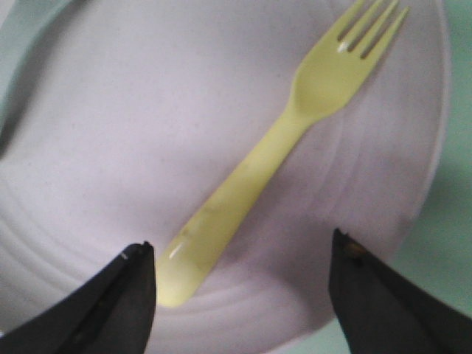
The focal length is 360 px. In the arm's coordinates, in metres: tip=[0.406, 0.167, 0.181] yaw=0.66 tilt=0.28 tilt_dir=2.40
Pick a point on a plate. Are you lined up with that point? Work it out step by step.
Plate: at (155, 94)
Going straight down, the gripper lands at: (247, 227)
Gap right in the picture ≈ -0.040 m
Gap up in the picture ≈ 0.063 m
Picture right, in the arm's axes = (cos(yaw), sin(yaw)) = (cos(0.66), sin(0.66)) = (0.790, 0.613)
Picture up, in the arm's axes = (-sin(yaw), cos(yaw)) = (-0.613, 0.790)
Move = gap right × picture right + gap up × picture up = -0.040 × (0.790, 0.613) + 0.063 × (-0.613, 0.790) = (-0.070, 0.025) m
New position = tip + move = (0.406, 0.167) + (-0.070, 0.025) = (0.336, 0.192) m
Length of the move = √((-0.070)² + 0.025²) = 0.074 m
Lined up (within 0.02 m)? 0.074 ≥ 0.02, so no
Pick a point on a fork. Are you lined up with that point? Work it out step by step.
Fork: at (332, 73)
Going straight down, the gripper lands at: (247, 227)
Gap right in the picture ≈ 0.037 m
Gap up in the picture ≈ 0.067 m
Picture right, in the arm's axes = (cos(yaw), sin(yaw)) = (cos(0.66), sin(0.66)) = (0.790, 0.613)
Picture up, in the arm's axes = (-sin(yaw), cos(yaw)) = (-0.613, 0.790)
Move = gap right × picture right + gap up × picture up = 0.037 × (0.790, 0.613) + 0.067 × (-0.613, 0.790) = (-0.012, 0.076) m
New position = tip + move = (0.406, 0.167) + (-0.012, 0.076) = (0.394, 0.243) m
Length of the move = √((-0.012)² + 0.076²) = 0.077 m
Lined up (within 0.02 m)? 0.077 ≥ 0.02, so no
